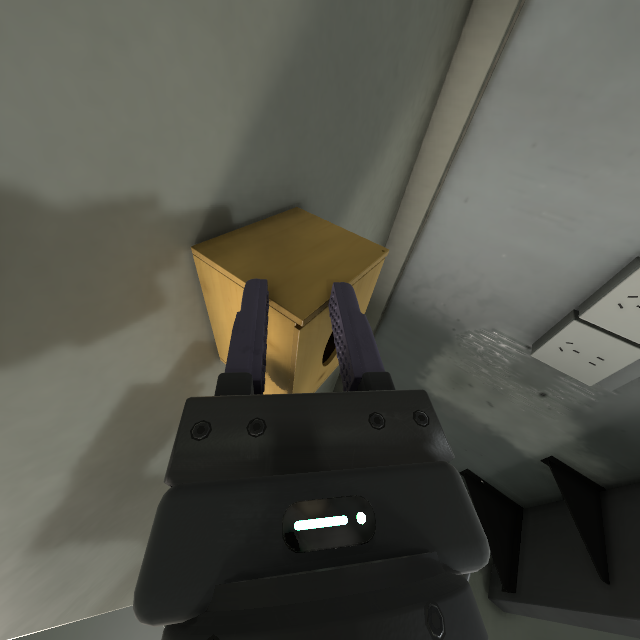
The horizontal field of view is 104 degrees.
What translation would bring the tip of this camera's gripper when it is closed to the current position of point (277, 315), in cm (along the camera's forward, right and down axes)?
(0.4, -1.2, 1.2)

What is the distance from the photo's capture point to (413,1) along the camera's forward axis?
20.0 cm

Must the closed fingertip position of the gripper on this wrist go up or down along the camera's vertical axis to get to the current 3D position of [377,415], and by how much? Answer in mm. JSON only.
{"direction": "down", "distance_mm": 40}

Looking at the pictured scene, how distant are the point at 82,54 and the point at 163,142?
0.033 m

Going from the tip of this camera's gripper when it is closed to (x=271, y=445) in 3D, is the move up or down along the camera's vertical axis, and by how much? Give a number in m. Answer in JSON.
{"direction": "down", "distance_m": 0.044}

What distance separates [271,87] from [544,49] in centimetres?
34.0

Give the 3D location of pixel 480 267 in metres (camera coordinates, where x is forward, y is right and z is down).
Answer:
(0.417, 0.267, -0.087)

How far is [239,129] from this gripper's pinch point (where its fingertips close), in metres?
0.100

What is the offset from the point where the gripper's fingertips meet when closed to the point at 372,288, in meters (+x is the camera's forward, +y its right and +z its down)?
(0.072, 0.053, -0.011)

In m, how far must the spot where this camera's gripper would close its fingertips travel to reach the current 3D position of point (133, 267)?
0.089

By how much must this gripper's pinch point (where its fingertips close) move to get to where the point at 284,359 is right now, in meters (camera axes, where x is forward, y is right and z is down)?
(0.027, -0.012, 0.039)

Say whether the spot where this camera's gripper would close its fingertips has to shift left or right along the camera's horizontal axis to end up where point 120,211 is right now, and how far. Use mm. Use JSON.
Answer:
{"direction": "left", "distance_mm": 81}

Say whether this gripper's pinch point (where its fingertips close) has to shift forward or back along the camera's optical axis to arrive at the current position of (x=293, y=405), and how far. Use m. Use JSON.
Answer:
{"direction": "back", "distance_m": 0.062}

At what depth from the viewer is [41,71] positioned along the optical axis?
8.0cm

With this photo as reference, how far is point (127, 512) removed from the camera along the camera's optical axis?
244 mm

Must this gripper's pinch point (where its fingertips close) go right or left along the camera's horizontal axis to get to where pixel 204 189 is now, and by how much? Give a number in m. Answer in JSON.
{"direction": "left", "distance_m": 0.055}

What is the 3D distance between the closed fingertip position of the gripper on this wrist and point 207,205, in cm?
8.0

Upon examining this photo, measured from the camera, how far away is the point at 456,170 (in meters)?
0.370

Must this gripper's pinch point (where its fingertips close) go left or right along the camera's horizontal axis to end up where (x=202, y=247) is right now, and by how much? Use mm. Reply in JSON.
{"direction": "left", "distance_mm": 61}

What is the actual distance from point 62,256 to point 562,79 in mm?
474
